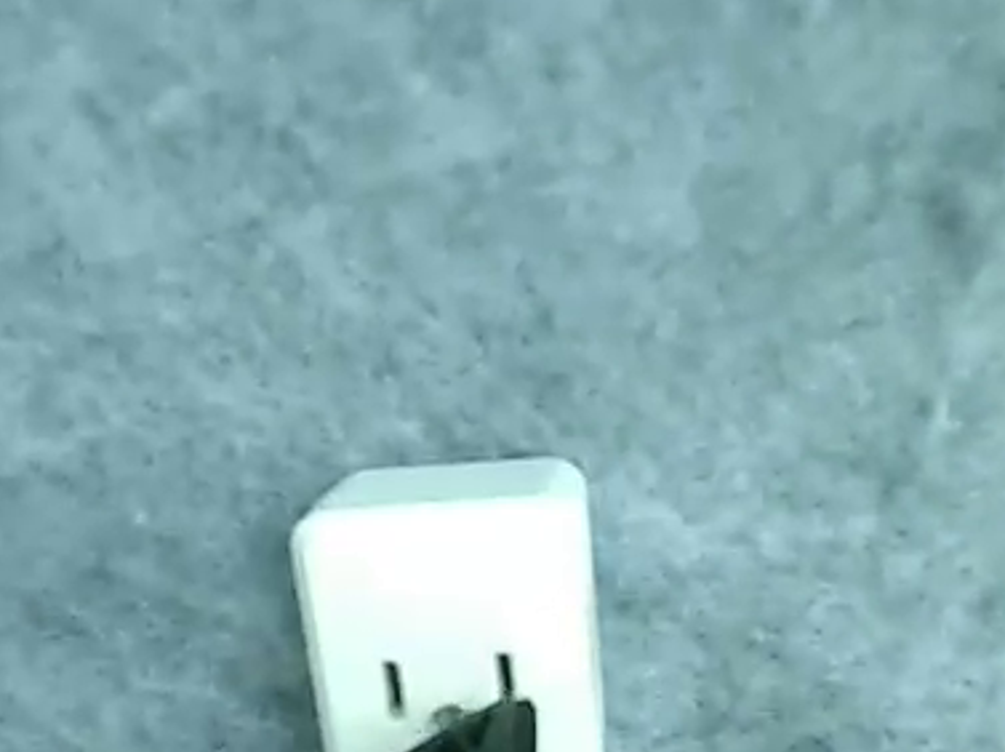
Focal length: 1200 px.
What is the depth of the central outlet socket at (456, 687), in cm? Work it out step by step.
Real size: about 3.1 cm
Opposite edges: (316, 699), (600, 676)
Apparent size = sqrt((600 - 316)^2 + (699 - 676)^2) = 285 px
Distance from the camera = focal length * real size / apparent size = 1200 * 3.1 / 285 = 13.1 cm
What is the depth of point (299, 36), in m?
0.123
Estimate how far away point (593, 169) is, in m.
0.128
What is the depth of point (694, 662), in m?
0.147
